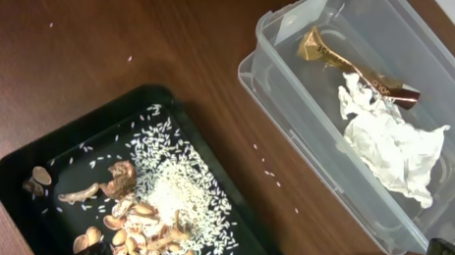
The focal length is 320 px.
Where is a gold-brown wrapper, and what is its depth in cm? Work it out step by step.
Location: (314, 51)
Opposite edges: (303, 38), (411, 107)
Span in the image = sqrt((411 - 303)^2 + (107 - 38)^2) = 128 px
True span: about 17.2 cm
Distance = focal length * true span / span in the image = 320 * 17.2 / 128 = 43.0 cm
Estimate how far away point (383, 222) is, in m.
0.391
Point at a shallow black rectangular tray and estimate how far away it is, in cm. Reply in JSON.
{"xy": [50, 228], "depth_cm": 32.5}
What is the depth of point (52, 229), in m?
0.325
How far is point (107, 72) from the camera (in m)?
0.379
